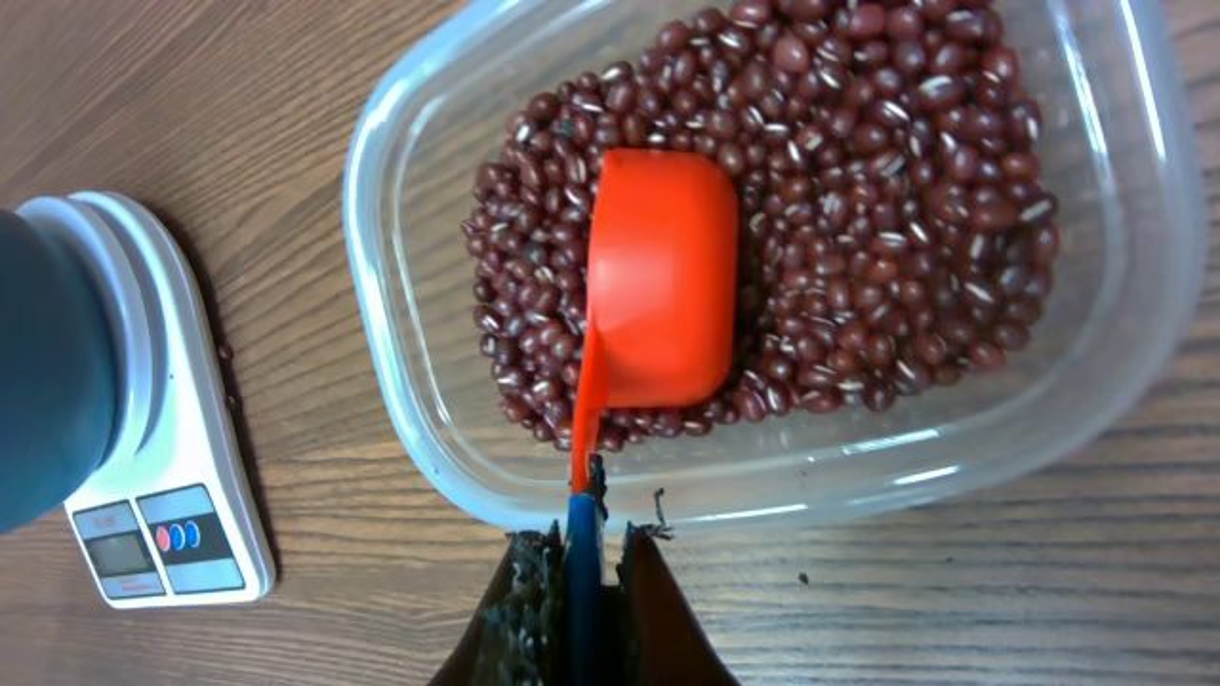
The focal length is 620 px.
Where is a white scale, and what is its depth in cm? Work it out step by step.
Position in the image: (162, 515)
Edges: (77, 196), (188, 604)
Size in the image = sqrt((188 - 77)^2 + (604 - 196)^2) = 423 px
Real size ≈ 21.1 cm
Distance from the camera = focal length * real size / size in the image = 620 * 21.1 / 423 = 30.9 cm
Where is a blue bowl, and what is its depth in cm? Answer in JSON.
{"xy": [58, 349], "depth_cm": 24.8}
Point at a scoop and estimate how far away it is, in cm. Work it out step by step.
Position in the image: (662, 241)
Edges: (588, 319), (732, 332)
Size in the image = sqrt((732 - 588)^2 + (332 - 319)^2) = 145 px
Real size ≈ 3.1 cm
Distance from the camera = focal length * real size / size in the image = 620 * 3.1 / 145 = 13.3 cm
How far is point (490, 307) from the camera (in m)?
0.166
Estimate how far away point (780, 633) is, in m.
0.190
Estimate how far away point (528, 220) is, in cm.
15.8
